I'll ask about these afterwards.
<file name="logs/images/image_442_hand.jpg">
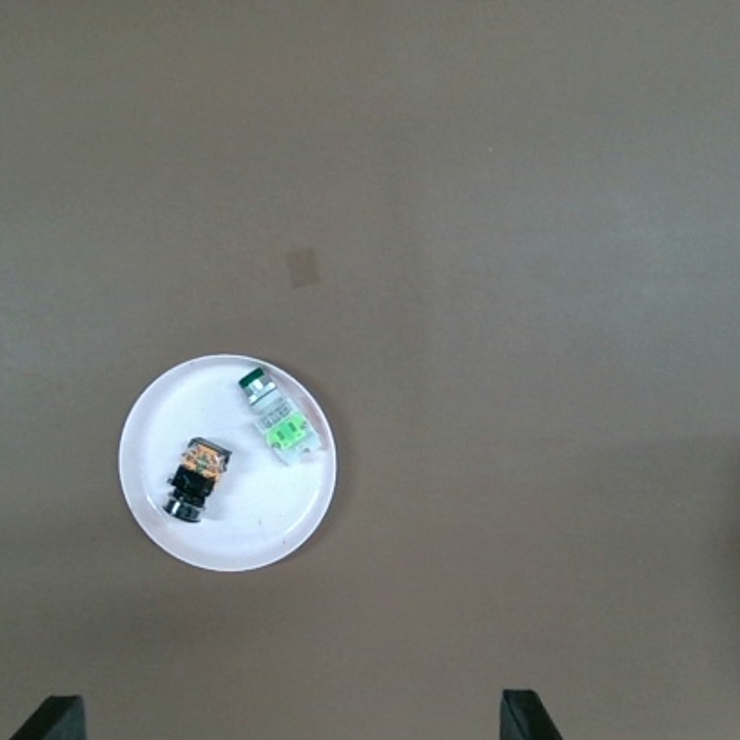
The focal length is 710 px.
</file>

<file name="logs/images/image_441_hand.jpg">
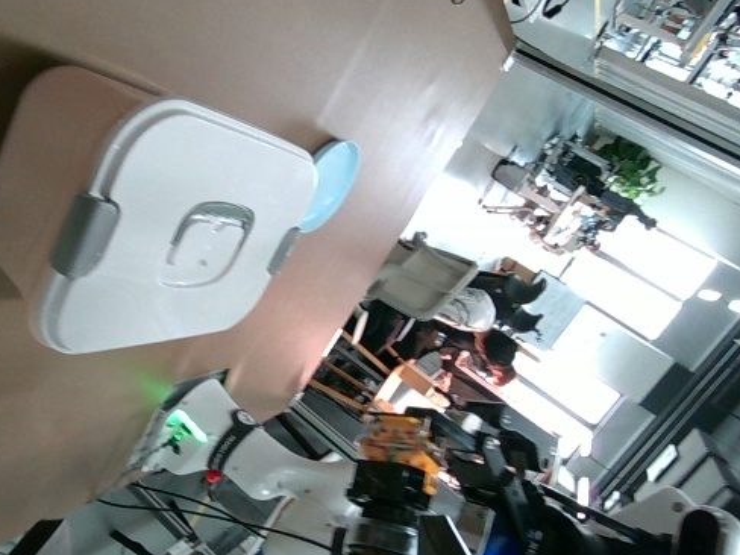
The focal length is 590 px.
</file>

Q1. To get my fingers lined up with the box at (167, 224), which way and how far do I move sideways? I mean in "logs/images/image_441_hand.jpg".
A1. Left: 9.1 centimetres

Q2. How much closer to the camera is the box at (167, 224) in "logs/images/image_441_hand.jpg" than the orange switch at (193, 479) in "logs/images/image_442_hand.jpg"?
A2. 8.0 centimetres

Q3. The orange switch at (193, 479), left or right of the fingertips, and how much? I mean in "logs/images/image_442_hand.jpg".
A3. Left: 11.4 centimetres

